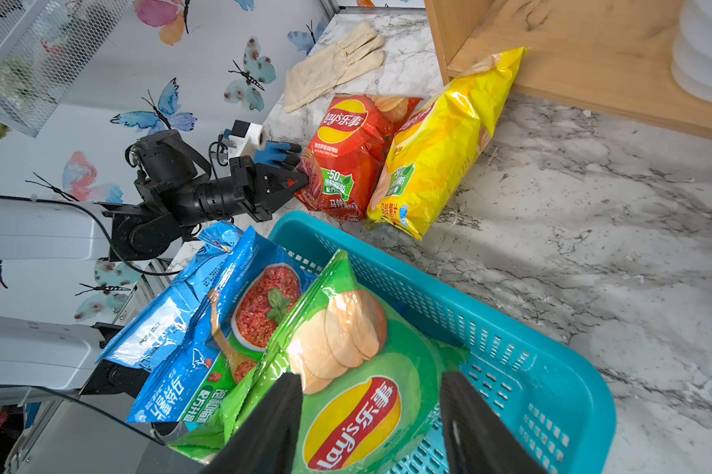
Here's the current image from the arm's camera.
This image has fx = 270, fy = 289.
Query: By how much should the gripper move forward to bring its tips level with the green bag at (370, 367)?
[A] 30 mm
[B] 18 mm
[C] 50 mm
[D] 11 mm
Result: C
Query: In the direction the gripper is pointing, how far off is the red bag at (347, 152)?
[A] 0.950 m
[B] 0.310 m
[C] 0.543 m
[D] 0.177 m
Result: B
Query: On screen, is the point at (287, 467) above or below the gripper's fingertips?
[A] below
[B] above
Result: A
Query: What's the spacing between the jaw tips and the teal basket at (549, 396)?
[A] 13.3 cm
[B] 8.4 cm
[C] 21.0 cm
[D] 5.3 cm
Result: C
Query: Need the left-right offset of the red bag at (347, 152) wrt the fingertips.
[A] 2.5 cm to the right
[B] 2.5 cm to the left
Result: B
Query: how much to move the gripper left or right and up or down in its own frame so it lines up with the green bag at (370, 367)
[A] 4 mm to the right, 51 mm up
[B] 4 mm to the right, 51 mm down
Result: B
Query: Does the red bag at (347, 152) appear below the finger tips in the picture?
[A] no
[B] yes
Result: A
